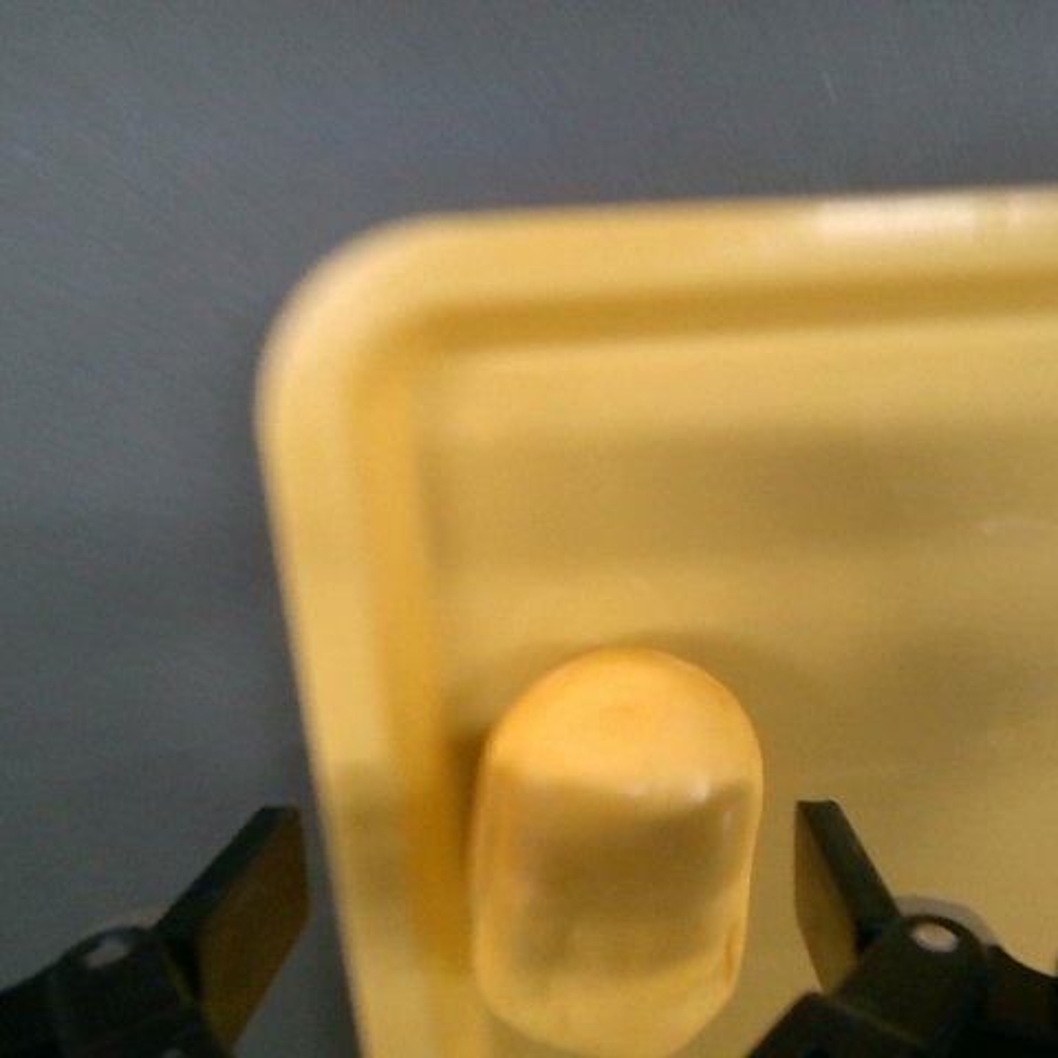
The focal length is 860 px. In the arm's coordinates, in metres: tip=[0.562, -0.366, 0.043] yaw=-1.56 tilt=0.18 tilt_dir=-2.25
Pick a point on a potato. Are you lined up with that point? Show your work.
Potato: at (616, 860)
Spot straight below the gripper: (550, 845)
Error right in the image ≈ 0.013 m
Error up in the image ≈ -0.003 m
Image right, in the arm's axes = (cos(yaw), sin(yaw)) = (cos(-1.56), sin(-1.56)) = (0.011, -1.000)
Image up, in the arm's axes = (-sin(yaw), cos(yaw)) = (1.000, 0.011)
Move = error right * image right + error up * image up = 0.013 * (0.011, -1.000) + (-0.003) * (1.000, 0.011) = (-0.003, -0.013) m
Goal = tip + move = (0.562, -0.366) + (-0.003, -0.013) = (0.559, -0.379) m
Distance to move = sqrt((-0.003)^2 + (-0.013)^2) = 0.013 m
Lined up (within 0.02 m)? 0.013 < 0.02, so yes
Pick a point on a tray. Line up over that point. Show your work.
Tray: at (887, 508)
Spot straight below the gripper: (550, 845)
Error right in the image ≈ 0.087 m
Error up in the image ≈ 0.058 m
Image right, in the arm's axes = (cos(yaw), sin(yaw)) = (cos(-1.56), sin(-1.56)) = (0.011, -1.000)
Image up, in the arm's axes = (-sin(yaw), cos(yaw)) = (1.000, 0.011)
Move = error right * image right + error up * image up = 0.087 * (0.011, -1.000) + 0.058 * (1.000, 0.011) = (0.059, -0.086) m
Goal = tip + move = (0.562, -0.366) + (0.059, -0.086) = (0.621, -0.452) m
Distance to move = sqrt(0.059^2 + (-0.086)^2) = 0.104 m
Lined up already (within 0.02 m)? 0.104 >= 0.02, so no
